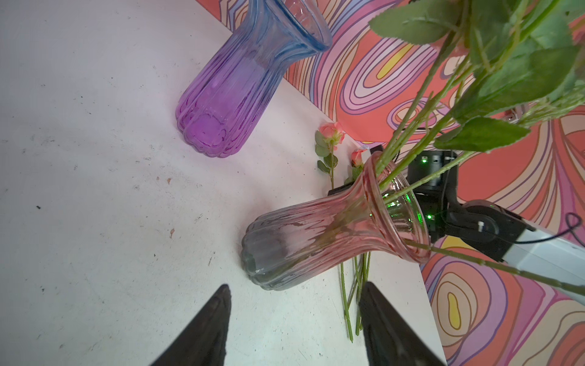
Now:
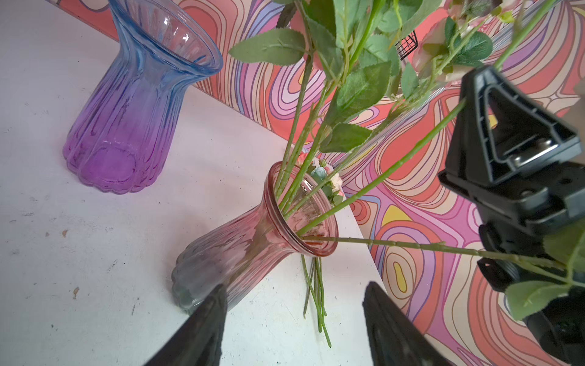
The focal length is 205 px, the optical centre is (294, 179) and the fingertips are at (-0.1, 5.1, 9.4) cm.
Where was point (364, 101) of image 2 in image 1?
[519, 94]
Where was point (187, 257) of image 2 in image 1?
[257, 228]
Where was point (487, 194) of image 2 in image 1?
out of view
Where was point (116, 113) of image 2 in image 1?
[228, 81]
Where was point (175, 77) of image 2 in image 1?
[291, 50]
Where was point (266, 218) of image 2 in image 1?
[358, 207]
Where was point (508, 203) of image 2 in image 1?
out of view
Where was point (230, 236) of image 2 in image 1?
[306, 217]
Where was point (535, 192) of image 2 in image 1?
out of view
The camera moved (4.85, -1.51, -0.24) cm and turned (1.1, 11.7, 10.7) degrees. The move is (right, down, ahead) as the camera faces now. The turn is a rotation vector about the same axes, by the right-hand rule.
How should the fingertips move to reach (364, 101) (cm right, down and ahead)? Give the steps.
Match in image 1: (519, 94)
Lens distortion: small
With the camera's turn undone = (519, 94) rotated by (-1.1, -11.7, -10.7) degrees = (427, 82)
Parallax in x = 427 − 364 = 63 px
Pixels from centre = 427 − 294 = 133 px
Depth = (focal length × move right − pixels from centre × move ahead) ÷ parallax = (205 × 4.85 − 133 × (-0.24)) ÷ 63 = (994.25 − (-31.92)) ÷ 63 = 1026.17 ÷ 63 = 16.3 cm
Right of the camera ≈ 5.6 cm
Down from the camera ≈ -5.8 cm
Offset = (right, down, depth) − fingertips = (5.6, -5.8, 16.3) − (-0.1, 5.1, 9.4) = (5.7, -10.9, 6.9) cm
Between the fingers? no
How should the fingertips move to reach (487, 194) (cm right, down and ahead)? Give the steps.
Match in image 1: out of view, so can't triangulate
Estimated depth ≈ 16.0 cm
Right of the camera = (x − centre x) × depth ÷ focal length = (487 − 294) × 16.0 ÷ 205 = 15.1 cm
Down from the camera = (y − centre y) × depth ÷ focal length = (194 − 179) × 16.0 ÷ 205 = 1.2 cm
Offset = (right, down, depth) − fingertips = (15.1, 1.2, 16.0) − (-0.1, 5.1, 9.4) = (15.2, -3.9, 6.6) cm
Between the fingers? no
